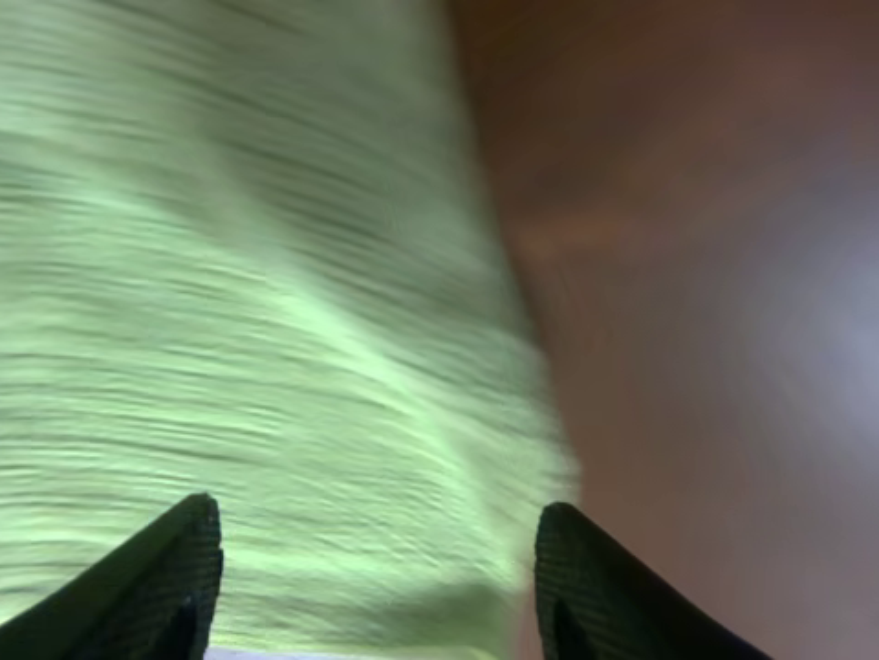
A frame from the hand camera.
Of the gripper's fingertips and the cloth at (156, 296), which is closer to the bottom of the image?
the gripper's fingertips
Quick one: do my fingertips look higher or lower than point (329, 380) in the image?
lower
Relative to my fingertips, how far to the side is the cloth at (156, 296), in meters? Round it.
0.05 m left
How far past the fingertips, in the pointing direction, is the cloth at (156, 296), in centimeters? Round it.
6 cm
